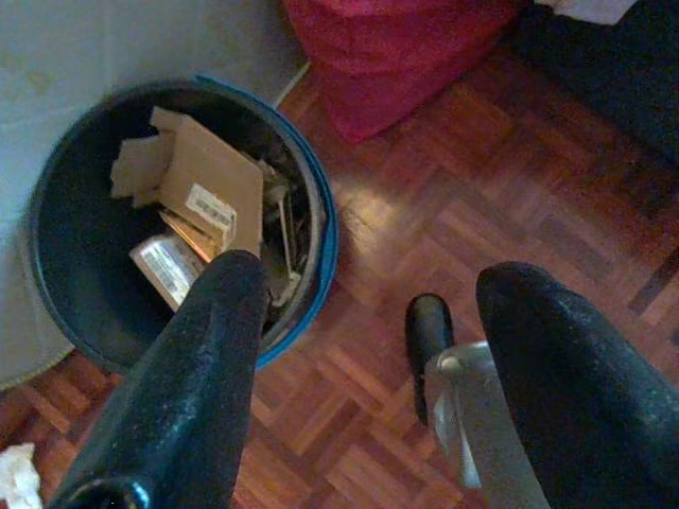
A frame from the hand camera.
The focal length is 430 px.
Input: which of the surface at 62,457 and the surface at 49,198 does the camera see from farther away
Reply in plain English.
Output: That would be the surface at 62,457.
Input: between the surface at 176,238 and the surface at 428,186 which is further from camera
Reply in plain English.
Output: The surface at 428,186.
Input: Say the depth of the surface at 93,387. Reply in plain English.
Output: Somewhere near 685 mm.
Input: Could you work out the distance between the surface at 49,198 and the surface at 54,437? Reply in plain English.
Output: 477 mm
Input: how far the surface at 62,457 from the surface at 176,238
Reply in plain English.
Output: It's about 447 mm.
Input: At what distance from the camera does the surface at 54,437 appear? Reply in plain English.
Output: Estimated at 686 mm.
